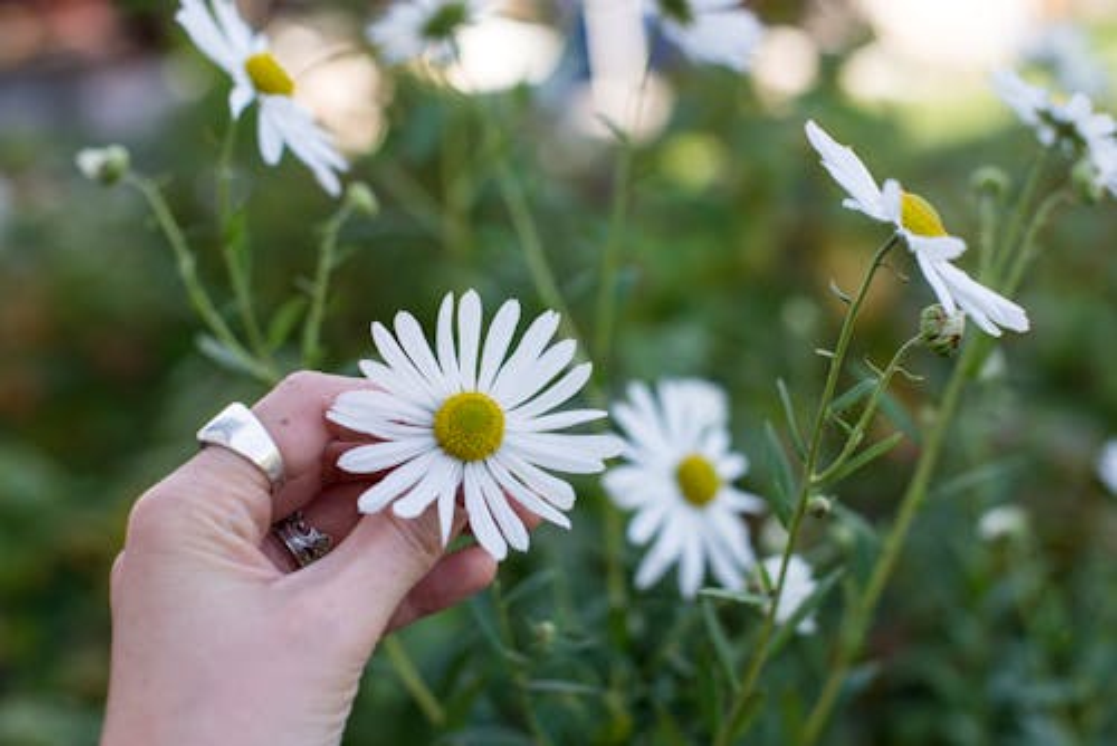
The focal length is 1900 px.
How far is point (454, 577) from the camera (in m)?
0.49
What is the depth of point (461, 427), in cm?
45.2
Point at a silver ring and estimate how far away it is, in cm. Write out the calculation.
Position in the image: (244, 441)
Opposite edges: (217, 416), (282, 472)
Span in the image = √((282 − 217)² + (472 − 416)²) = 86 px
Actual span ≈ 2.1 cm
Depth = focal length × actual span / span in the image = 1900 × 2.1 / 86 = 46.4 cm
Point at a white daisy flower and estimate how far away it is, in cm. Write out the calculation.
Position in the image: (472, 423)
Opposite edges: (342, 394), (619, 452)
Span in the image = √((619 − 342)² + (452 − 394)²) = 283 px
Actual span ≈ 6.8 cm
Depth = focal length × actual span / span in the image = 1900 × 6.8 / 283 = 45.7 cm
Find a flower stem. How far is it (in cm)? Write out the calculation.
Position in the image: (237, 246)
Opposite edges: (231, 121), (260, 358)
Span in the image = √((260 − 231)² + (358 − 121)²) = 239 px
Actual span ≈ 6.7 cm
Depth = focal length × actual span / span in the image = 1900 × 6.7 / 239 = 53.3 cm
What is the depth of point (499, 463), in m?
0.46
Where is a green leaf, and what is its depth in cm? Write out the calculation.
Position in the image: (778, 474)
Opposite edges: (769, 423), (787, 523)
Span in the image = √((787 − 769)² + (523 − 423)²) = 102 px
Actual span ≈ 2.6 cm
Depth = focal length × actual span / span in the image = 1900 × 2.6 / 102 = 48.4 cm
